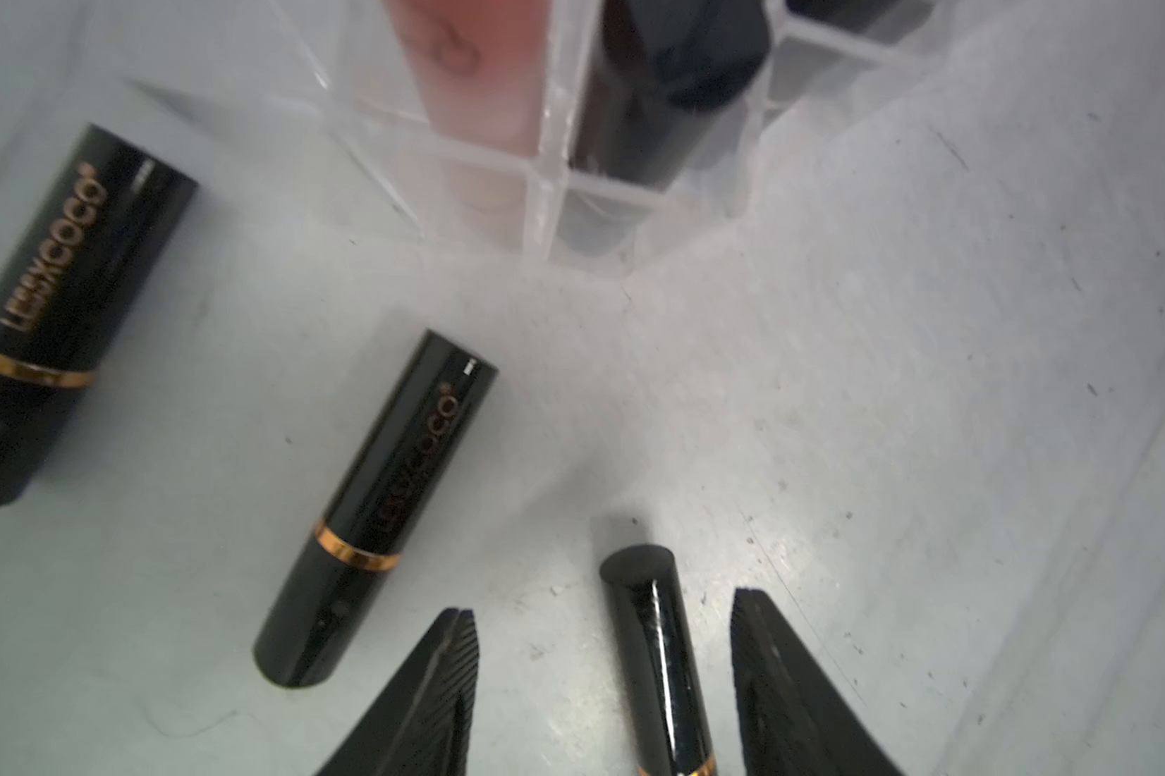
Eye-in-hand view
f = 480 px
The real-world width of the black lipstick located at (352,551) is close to 0.7 in.
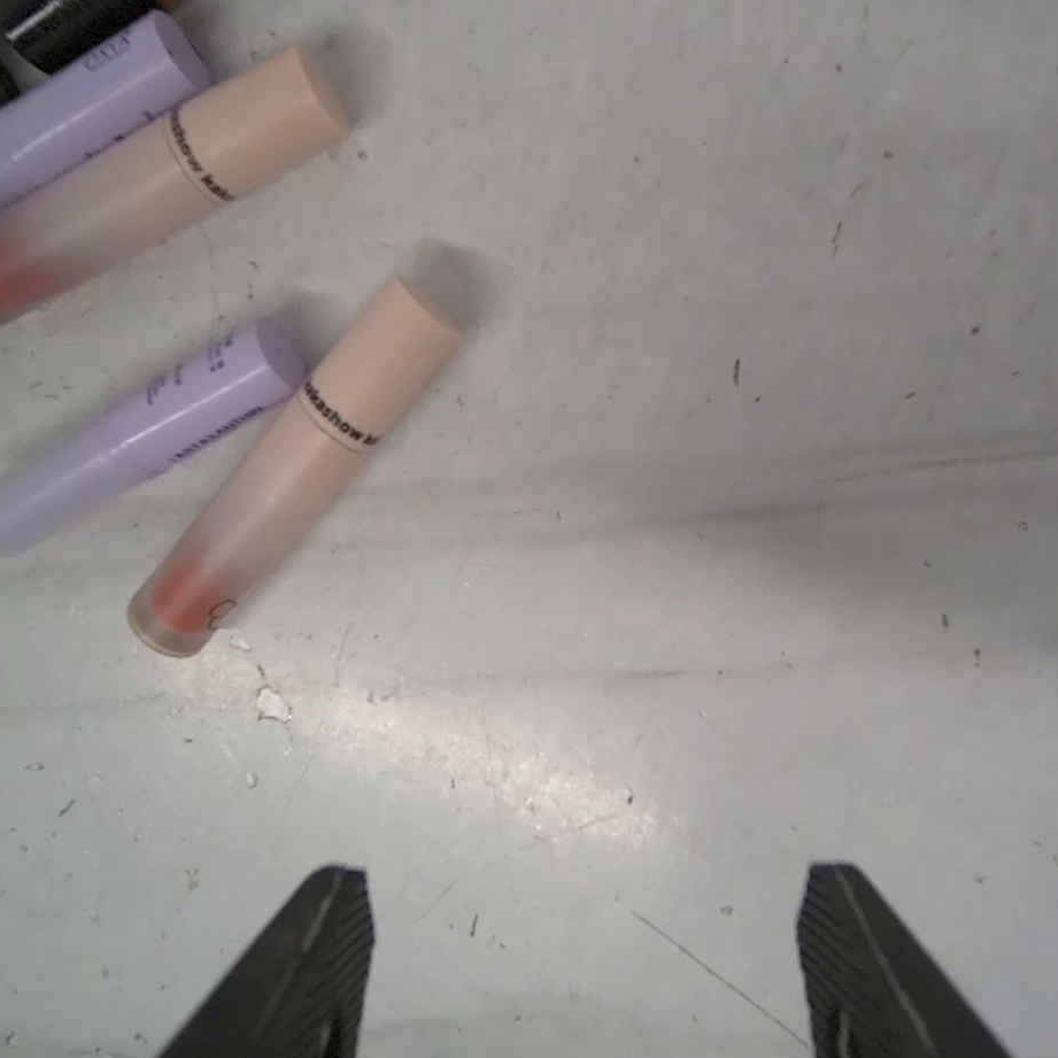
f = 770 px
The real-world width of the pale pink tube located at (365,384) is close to 0.8 in.
